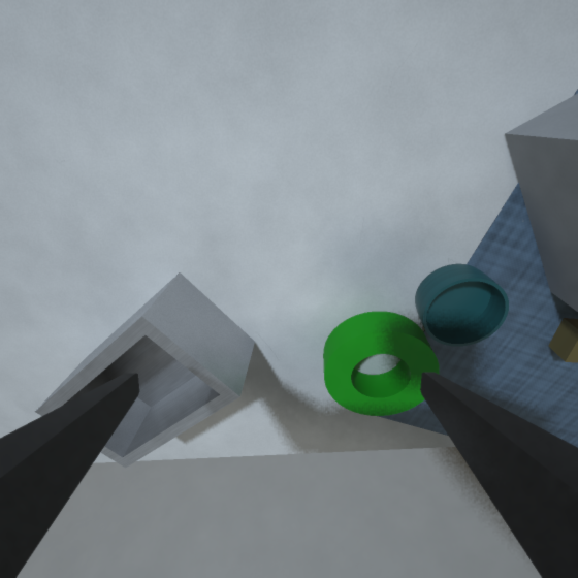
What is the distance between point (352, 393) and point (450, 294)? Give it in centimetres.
7.6 centimetres
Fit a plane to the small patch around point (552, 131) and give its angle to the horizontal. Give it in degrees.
90 deg
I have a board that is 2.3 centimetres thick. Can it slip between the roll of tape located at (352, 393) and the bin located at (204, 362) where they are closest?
Yep
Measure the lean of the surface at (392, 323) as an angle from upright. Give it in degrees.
0 deg
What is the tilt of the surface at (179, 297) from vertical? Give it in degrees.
0 deg
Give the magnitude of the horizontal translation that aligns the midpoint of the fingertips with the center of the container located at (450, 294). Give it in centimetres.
8.5 centimetres
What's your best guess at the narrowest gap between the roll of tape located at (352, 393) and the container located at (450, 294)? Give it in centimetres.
0.4 centimetres
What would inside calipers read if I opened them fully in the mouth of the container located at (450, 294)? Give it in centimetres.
3.6 centimetres
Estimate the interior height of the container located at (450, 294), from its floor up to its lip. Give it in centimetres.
1.3 centimetres
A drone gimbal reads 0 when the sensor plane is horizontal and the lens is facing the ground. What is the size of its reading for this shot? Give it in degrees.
29 deg
